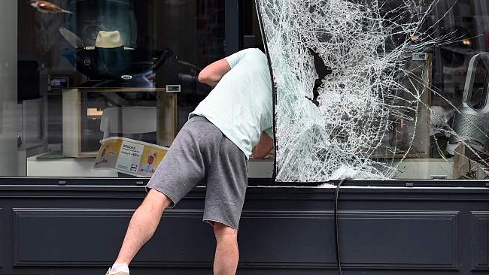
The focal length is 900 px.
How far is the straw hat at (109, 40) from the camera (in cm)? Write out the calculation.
Opposite edges: (95, 42), (123, 42)
Actual span ≈ 19.0 cm
Span in the image = 123 − 95 = 28 px
Depth = focal length × actual span ÷ span in the image = 900 × 19.0 ÷ 28 = 610.7 cm
